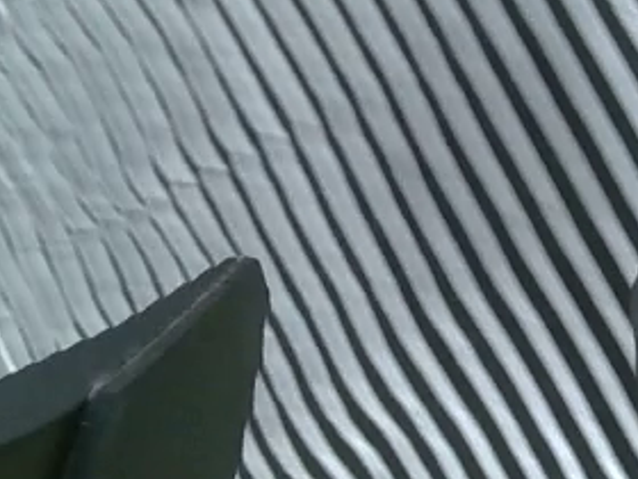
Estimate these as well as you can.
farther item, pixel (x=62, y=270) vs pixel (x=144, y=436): pixel (x=62, y=270)
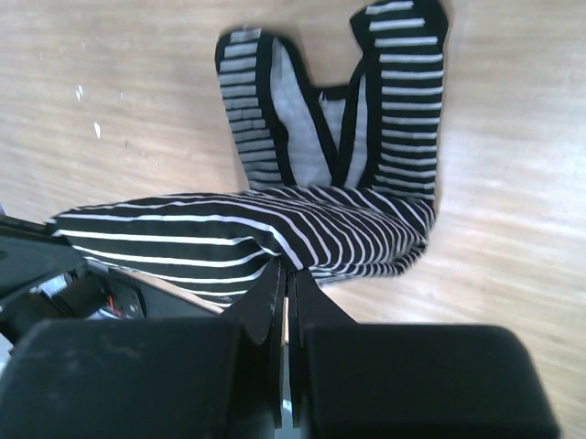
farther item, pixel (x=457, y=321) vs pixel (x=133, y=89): pixel (x=133, y=89)
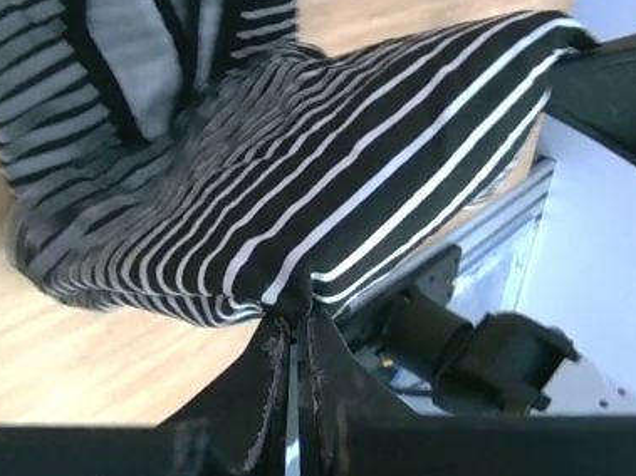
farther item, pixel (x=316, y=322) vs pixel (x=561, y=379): pixel (x=561, y=379)
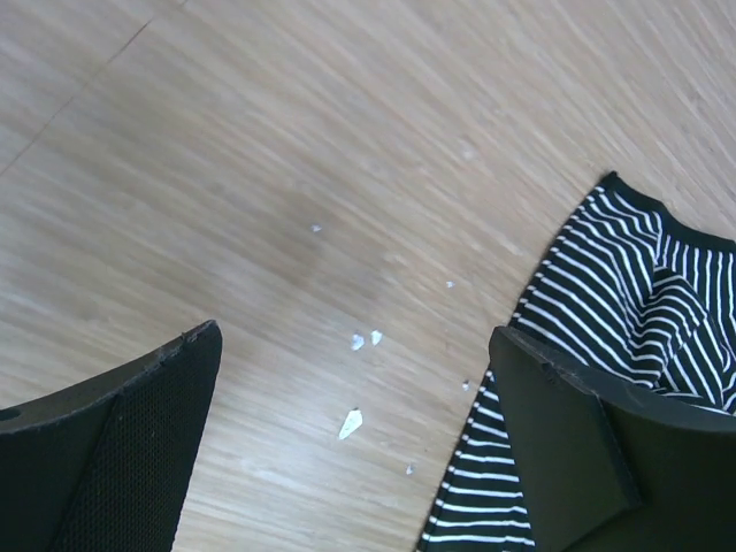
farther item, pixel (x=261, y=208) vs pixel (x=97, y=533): pixel (x=261, y=208)
